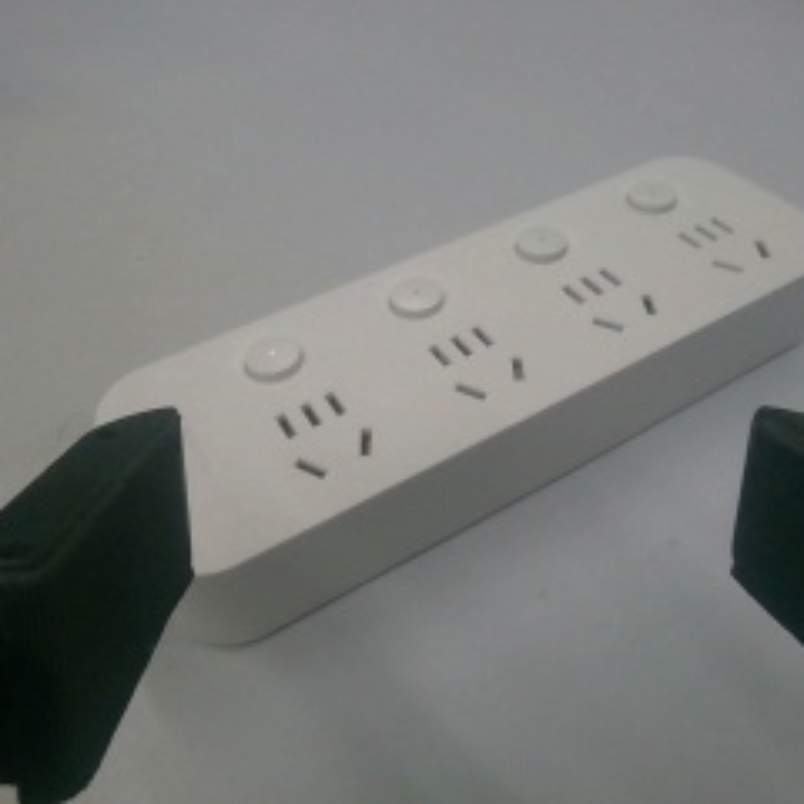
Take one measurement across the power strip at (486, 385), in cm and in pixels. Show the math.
Real size ≈ 7.3 cm
Edges: (433, 253), (530, 492)
Apparent size = √((530 - 433)² + (492 - 253)²) = 258 px
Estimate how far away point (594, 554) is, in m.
0.177
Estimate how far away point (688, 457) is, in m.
0.195
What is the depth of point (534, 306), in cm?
19.3
